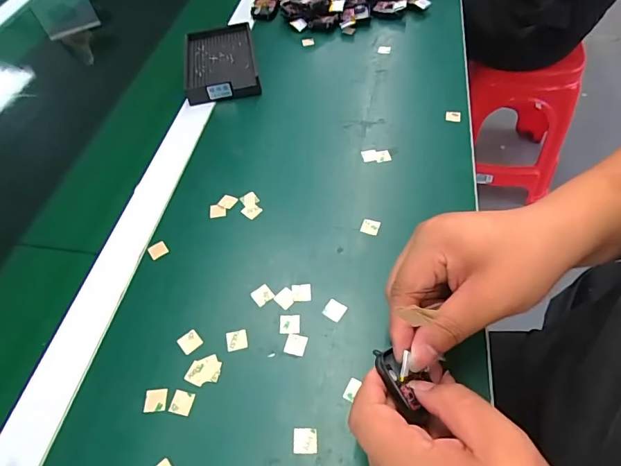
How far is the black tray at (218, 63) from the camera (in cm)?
53.8
